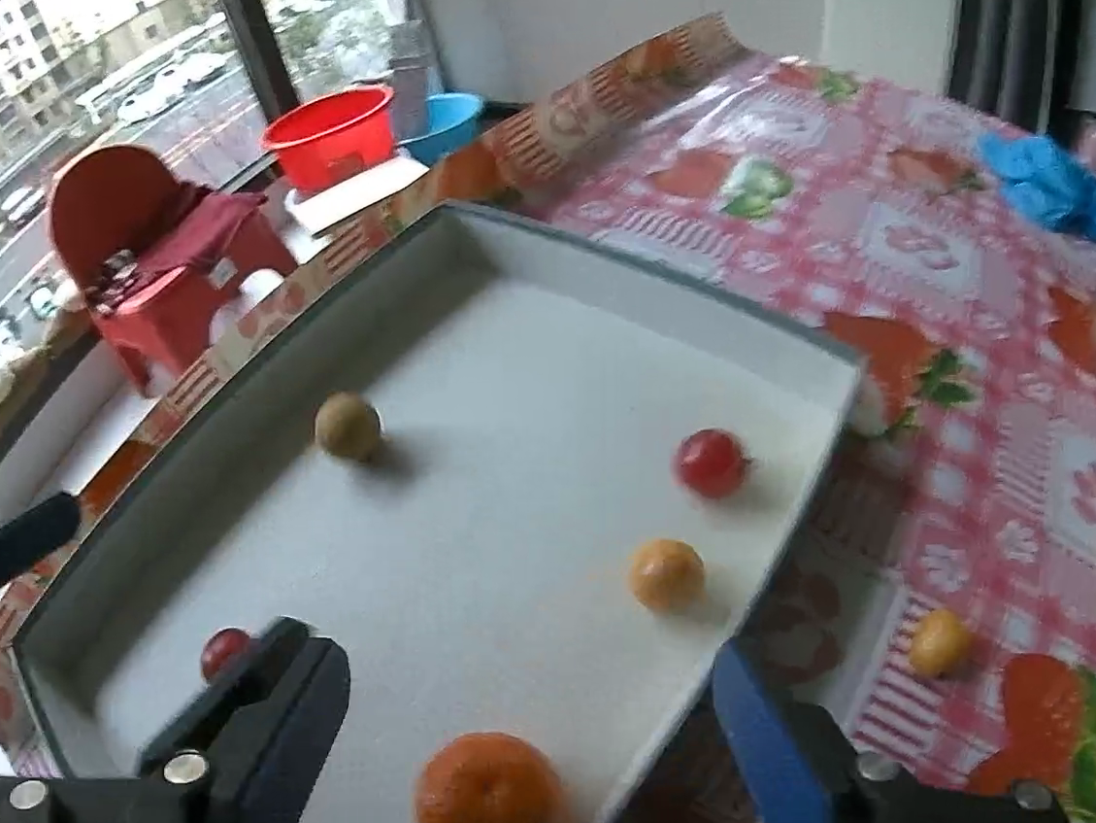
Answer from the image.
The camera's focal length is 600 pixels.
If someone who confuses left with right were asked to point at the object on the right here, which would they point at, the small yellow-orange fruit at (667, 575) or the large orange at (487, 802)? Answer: the large orange
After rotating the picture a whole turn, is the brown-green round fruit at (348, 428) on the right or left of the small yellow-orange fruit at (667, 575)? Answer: left
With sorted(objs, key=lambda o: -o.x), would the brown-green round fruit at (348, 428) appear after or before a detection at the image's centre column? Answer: after
